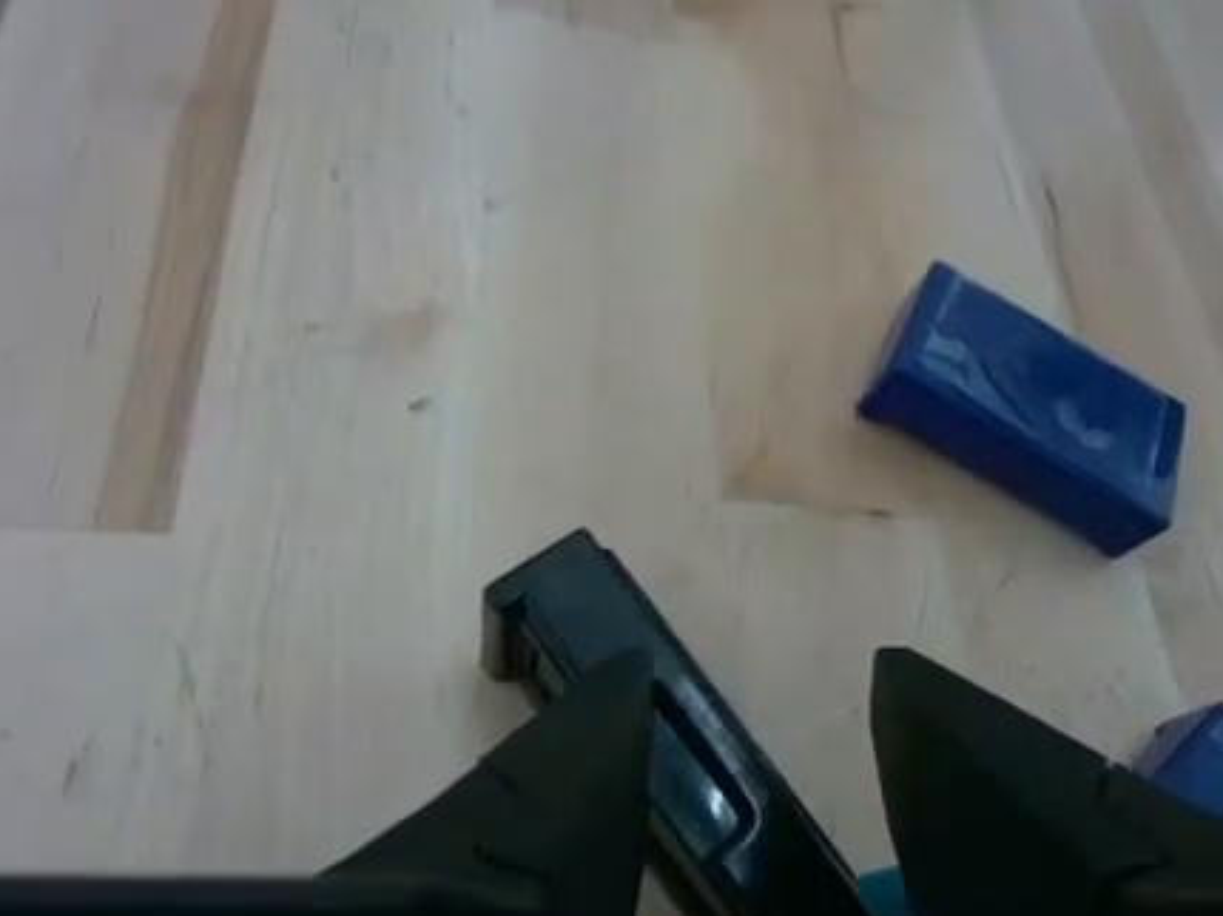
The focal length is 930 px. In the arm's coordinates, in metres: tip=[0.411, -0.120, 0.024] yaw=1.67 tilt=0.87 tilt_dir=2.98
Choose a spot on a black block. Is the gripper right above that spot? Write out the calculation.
Black block: pixel (675, 766)
Where the gripper would land: (738, 706)
Error right in the image ≈ -0.009 m
Error up in the image ≈ -0.008 m
Image right, in the arm's axes = (cos(yaw), sin(yaw)) = (cos(1.67), sin(1.67)) = (-0.099, 0.995)
Image up, in the arm's axes = (-sin(yaw), cos(yaw)) = (-0.995, -0.099)
Move = error right · image right + error up · image up = -0.009 · (-0.099, 0.995) + (-0.008) · (-0.995, -0.099) = (0.009, -0.008) m
New position = tip + move = (0.411, -0.120) + (0.009, -0.008) = (0.420, -0.128) m
Length of the move = √(0.009² + (-0.008)²) = 0.012 m
Lined up (within 0.02 m)? 0.012 < 0.02, so yes
